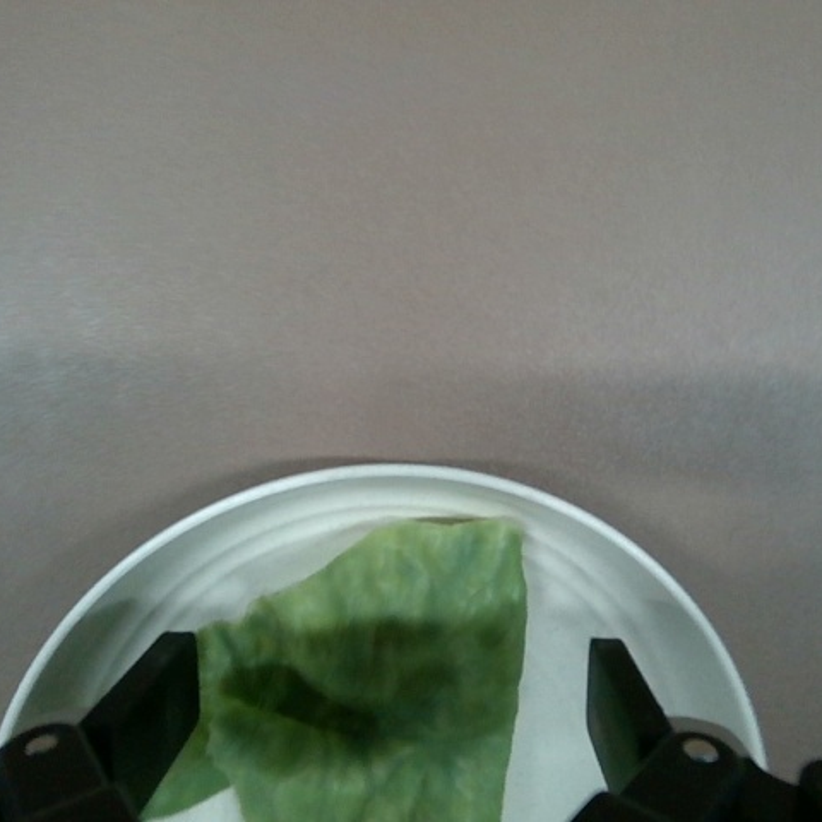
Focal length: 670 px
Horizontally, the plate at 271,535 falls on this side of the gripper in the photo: left
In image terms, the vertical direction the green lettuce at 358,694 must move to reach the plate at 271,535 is up.
